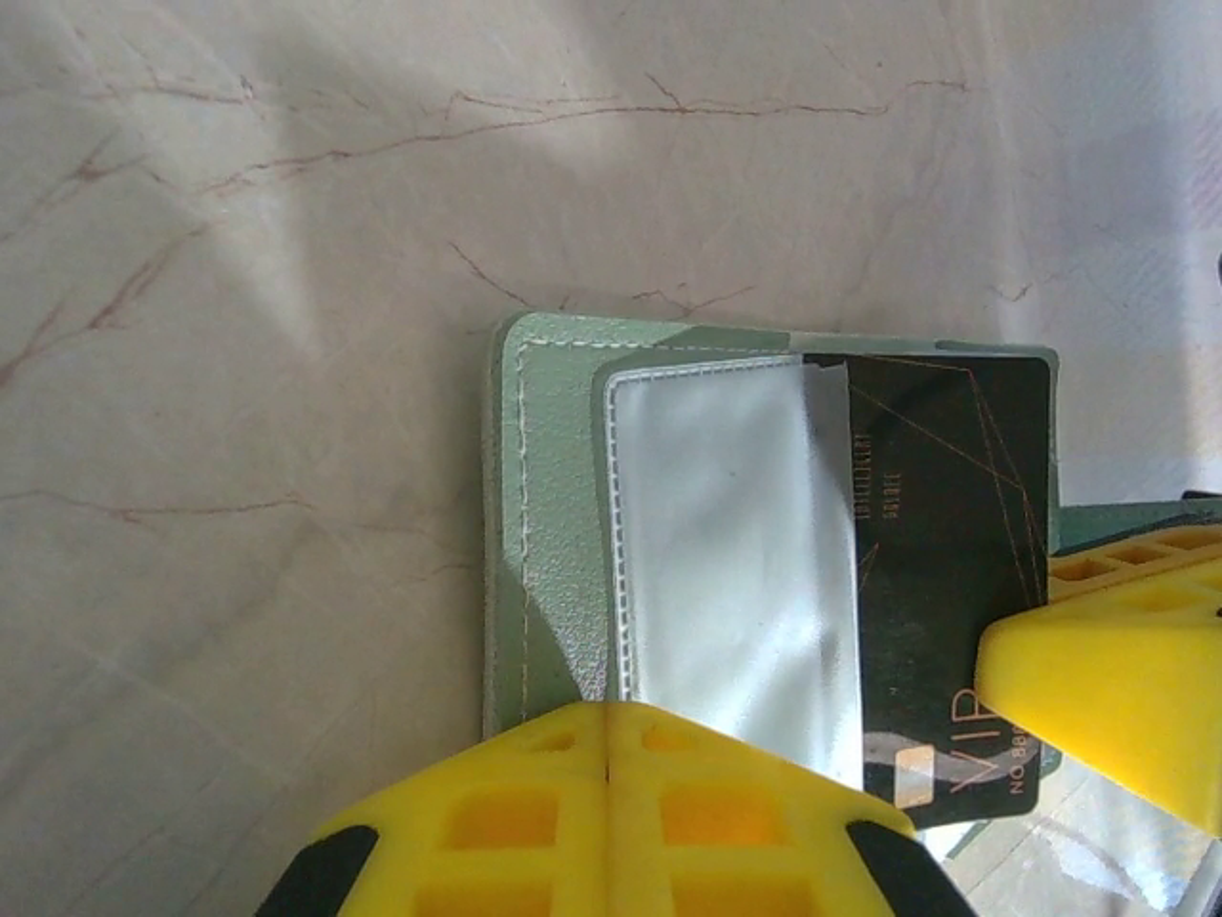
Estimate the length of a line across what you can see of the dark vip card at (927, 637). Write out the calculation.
Physical span: about 8.6 cm
Edge pixels: (927, 356), (927, 826)
Span in the image = 826 - 356 = 470 px
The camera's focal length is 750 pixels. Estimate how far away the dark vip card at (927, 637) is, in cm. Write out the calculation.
Depth = focal length * physical span / span in the image = 750 * 8.6 / 470 = 13.7 cm
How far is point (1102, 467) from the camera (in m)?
0.236
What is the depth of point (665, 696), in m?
0.099
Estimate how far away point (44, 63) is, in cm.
6.1
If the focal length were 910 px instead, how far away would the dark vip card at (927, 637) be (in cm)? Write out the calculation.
Depth = focal length * physical span / span in the image = 910 * 8.6 / 470 = 16.7 cm
